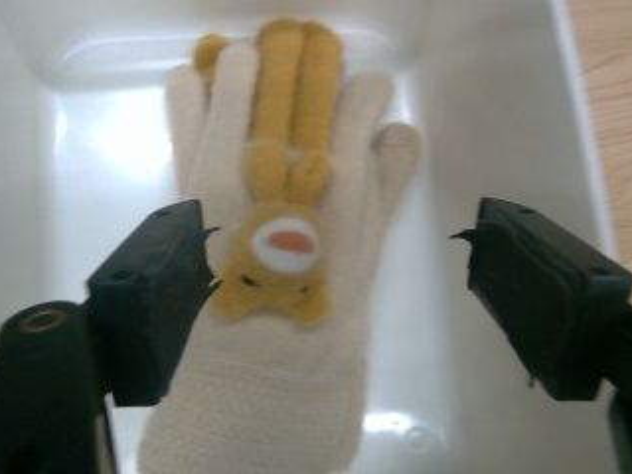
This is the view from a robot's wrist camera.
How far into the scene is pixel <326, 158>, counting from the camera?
Pixel <326, 158> sits 0.187m from the camera.
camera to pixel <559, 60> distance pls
Relative to the camera, pixel <559, 60> sits at a depth of 0.236m.
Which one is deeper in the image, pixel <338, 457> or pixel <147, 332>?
Of pixel <147, 332> and pixel <338, 457>, the one with the larger depth is pixel <338, 457>.
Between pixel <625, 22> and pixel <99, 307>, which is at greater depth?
Between pixel <625, 22> and pixel <99, 307>, the greater distance from the camera belongs to pixel <625, 22>.
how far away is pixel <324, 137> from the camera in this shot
Pixel <324, 137> is at a depth of 0.192m.
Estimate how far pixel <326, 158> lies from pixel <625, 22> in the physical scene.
The distance of pixel <625, 22> from pixel <326, 158> is about 0.202m.
